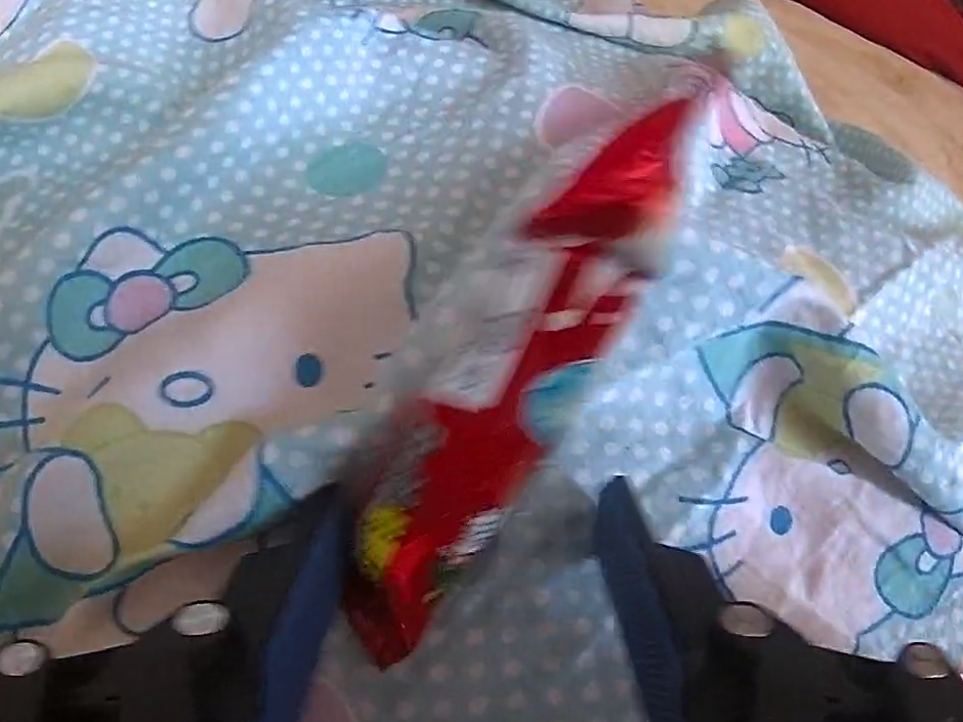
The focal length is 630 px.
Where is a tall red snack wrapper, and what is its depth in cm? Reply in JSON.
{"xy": [486, 418], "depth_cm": 9.4}
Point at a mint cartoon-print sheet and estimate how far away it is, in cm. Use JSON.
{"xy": [31, 326], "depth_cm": 11.1}
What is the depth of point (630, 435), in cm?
13.2
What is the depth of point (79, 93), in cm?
14.3
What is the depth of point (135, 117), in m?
0.15
